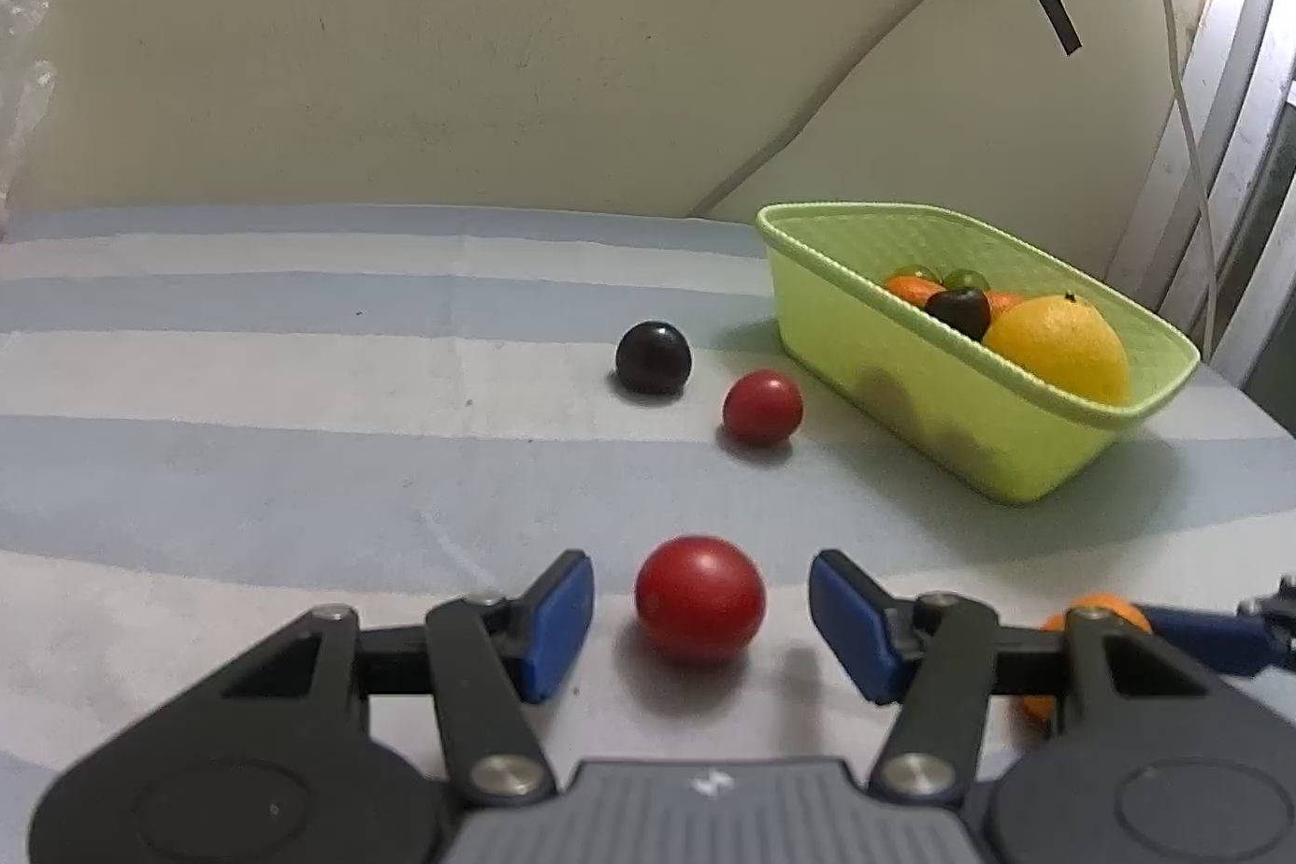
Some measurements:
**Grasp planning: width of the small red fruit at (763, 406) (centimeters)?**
My estimate is 2.7 centimeters.

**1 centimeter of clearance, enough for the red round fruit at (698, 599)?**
No.

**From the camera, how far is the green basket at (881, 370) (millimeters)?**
I'd estimate 249 millimeters.

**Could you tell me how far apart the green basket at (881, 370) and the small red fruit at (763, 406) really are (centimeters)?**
The distance is about 5.2 centimeters.

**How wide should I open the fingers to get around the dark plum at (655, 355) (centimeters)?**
Somewhere near 2.8 centimeters.

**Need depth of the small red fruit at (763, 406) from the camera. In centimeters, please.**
It's about 22.7 centimeters away.

